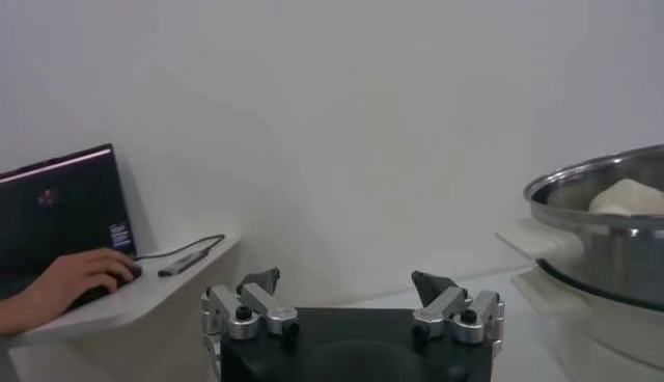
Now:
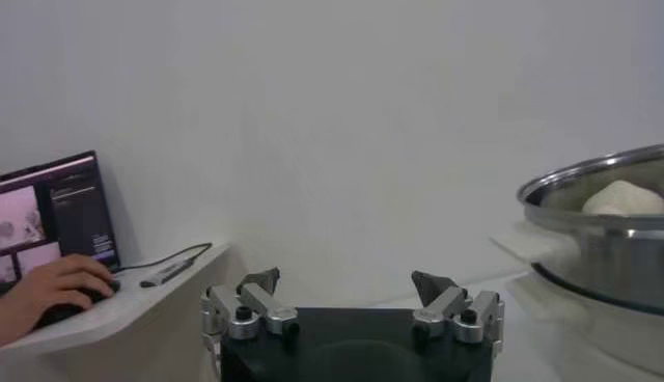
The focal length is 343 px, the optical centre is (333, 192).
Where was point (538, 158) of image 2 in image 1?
[547, 155]
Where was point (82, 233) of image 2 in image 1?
[100, 223]
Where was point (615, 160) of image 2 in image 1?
[622, 159]
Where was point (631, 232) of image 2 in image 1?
[634, 231]
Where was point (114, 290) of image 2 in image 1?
[135, 276]
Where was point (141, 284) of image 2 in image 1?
[159, 274]
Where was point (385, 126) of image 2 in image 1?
[395, 122]
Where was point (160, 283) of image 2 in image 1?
[176, 273]
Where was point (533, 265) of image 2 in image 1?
[538, 261]
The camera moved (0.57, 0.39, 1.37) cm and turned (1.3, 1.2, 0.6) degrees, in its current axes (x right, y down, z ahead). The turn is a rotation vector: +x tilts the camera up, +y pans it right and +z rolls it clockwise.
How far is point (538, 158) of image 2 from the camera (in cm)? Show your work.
Same point in image 1: (547, 155)
Lens distortion: small
Corrected for the turn = (547, 155) rotated by (-1.3, -1.2, -0.6) degrees = (536, 161)
Disparity in y = 161 - 158 = 3 px, too small to triangulate
Depth by eye ≈ 63.0 cm
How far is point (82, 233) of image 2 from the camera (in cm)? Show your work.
Same point in image 1: (100, 223)
Lens distortion: small
Corrected for the turn = (100, 223) rotated by (-1.3, -1.2, -0.6) degrees = (89, 234)
Disparity in x = 89 - 82 = 7 px, too small to triangulate
Depth by eye ≈ 72.3 cm
